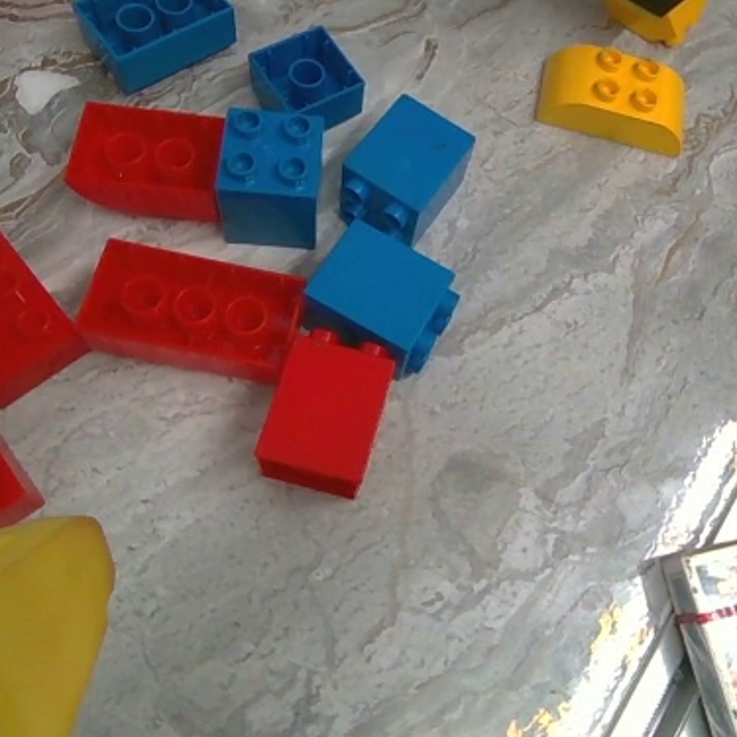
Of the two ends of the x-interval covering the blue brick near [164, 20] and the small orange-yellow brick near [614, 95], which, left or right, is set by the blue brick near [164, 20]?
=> left
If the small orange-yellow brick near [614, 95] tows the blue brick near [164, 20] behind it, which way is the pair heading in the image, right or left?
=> right
